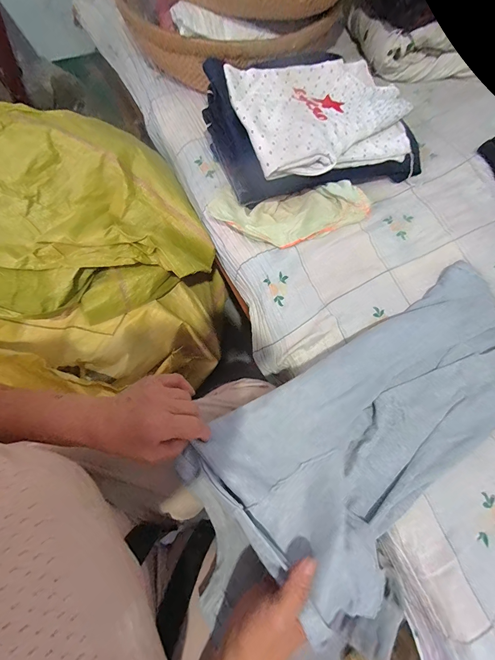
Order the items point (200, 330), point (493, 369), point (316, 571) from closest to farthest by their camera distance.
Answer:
point (316, 571) < point (493, 369) < point (200, 330)

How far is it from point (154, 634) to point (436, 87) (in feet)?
3.55

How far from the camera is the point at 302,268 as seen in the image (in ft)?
1.73

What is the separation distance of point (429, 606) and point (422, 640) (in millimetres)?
156

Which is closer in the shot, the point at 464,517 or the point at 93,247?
the point at 464,517

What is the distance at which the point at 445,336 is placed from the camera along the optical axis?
1.538ft

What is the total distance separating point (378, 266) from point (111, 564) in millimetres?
538

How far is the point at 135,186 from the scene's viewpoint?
0.58 meters

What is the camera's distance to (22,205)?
0.54m

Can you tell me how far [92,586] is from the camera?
0.709 feet

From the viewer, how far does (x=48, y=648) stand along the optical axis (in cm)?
17.3

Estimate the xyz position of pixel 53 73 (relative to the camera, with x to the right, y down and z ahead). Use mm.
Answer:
(-574, -758, 883)

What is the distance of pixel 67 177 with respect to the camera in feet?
1.80

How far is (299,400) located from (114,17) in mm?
977

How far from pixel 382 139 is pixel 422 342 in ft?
1.24

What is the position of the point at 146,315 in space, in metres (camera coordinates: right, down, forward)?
(-0.220, -0.031, 0.647)

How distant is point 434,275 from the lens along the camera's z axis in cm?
52.2

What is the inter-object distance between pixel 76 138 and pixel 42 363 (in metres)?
0.41

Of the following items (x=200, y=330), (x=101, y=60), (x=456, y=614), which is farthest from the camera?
(x=101, y=60)

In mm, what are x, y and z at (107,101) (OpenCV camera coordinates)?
(-490, -803, 1048)

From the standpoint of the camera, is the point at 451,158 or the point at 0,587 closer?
the point at 0,587

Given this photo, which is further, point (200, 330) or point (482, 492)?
point (200, 330)

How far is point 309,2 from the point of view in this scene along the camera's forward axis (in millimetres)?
510
